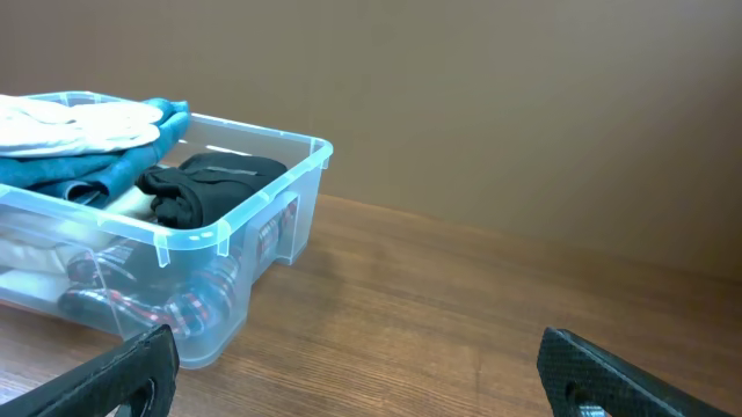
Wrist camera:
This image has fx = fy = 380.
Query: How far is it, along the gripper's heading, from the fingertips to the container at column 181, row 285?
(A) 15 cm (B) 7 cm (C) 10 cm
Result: A
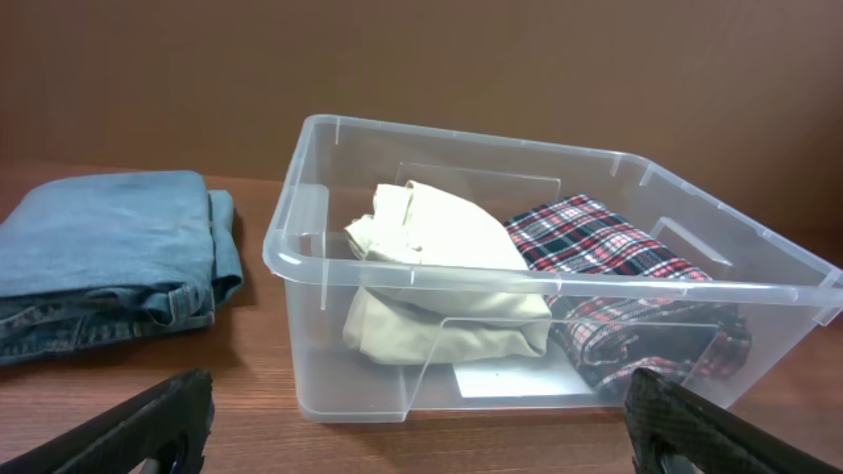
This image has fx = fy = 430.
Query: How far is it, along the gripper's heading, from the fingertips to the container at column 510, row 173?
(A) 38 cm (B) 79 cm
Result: A
